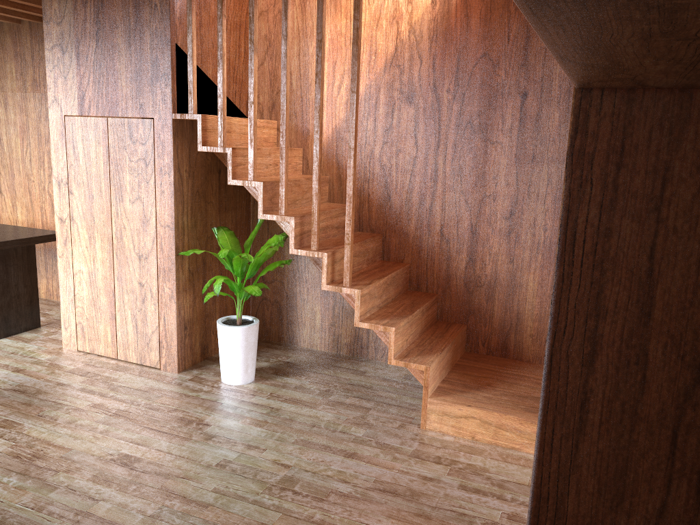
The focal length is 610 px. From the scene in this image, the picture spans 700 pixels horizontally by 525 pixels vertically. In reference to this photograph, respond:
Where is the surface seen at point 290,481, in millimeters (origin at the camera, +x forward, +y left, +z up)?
(2670, 307, -950)

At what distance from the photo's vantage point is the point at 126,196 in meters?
3.73

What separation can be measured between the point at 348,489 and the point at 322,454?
1.04 ft

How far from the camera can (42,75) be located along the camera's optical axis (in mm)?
4932

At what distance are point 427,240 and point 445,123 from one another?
736mm

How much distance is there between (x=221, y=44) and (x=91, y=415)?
6.95ft

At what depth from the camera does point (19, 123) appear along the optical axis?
512cm

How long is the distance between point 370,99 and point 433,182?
0.67m

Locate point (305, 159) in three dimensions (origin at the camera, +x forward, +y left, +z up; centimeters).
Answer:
(413, 37, 73)

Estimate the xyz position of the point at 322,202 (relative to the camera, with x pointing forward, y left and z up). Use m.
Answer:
(4.04, 0.25, 0.43)

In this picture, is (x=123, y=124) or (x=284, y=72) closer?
(x=284, y=72)

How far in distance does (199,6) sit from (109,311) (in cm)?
220

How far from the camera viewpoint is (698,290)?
33 centimetres

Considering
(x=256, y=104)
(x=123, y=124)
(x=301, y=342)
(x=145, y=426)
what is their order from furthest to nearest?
(x=301, y=342) > (x=123, y=124) > (x=256, y=104) > (x=145, y=426)

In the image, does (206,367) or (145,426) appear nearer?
(145,426)

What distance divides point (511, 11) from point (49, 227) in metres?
4.09

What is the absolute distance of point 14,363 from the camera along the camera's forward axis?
12.7ft

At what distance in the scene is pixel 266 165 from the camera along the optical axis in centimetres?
373

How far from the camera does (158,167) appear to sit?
360 centimetres

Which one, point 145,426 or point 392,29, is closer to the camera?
point 145,426

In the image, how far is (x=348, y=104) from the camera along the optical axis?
394cm

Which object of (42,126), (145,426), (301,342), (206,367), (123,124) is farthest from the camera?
(42,126)

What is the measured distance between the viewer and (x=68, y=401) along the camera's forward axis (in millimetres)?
3359
